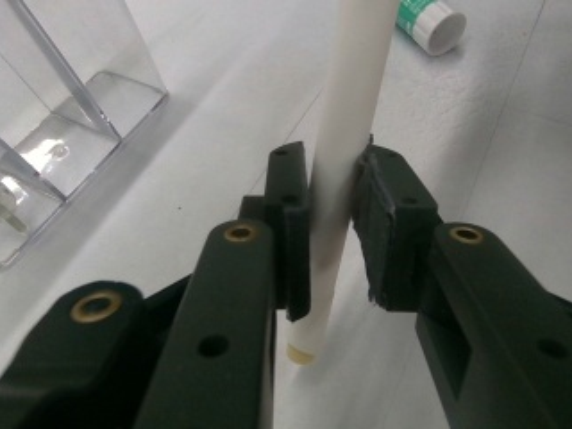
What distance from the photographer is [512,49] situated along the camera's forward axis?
0.215 metres

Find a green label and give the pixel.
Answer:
[410, 11]

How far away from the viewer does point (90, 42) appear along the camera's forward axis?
0.175 m

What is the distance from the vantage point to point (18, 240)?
0.182 metres

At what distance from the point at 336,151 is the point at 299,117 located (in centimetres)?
12.1

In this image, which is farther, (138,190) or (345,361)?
(138,190)

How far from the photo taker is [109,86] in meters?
0.193

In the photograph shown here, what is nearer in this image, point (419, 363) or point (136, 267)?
point (419, 363)

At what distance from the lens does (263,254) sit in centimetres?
6.8

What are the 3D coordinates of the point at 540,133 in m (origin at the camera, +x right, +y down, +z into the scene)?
(0.124, -0.040, 0.182)

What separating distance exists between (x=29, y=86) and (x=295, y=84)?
12.6cm

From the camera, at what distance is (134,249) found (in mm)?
178

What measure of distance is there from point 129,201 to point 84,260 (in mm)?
34

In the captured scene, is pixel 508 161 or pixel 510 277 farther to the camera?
pixel 508 161

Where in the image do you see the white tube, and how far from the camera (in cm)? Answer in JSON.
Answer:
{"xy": [347, 142], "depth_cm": 9.1}

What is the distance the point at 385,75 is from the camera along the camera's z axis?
21.6cm

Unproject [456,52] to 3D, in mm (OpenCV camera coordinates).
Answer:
(99, -94, 219)

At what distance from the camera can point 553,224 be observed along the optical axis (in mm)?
157

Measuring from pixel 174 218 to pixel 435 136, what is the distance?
0.132 meters
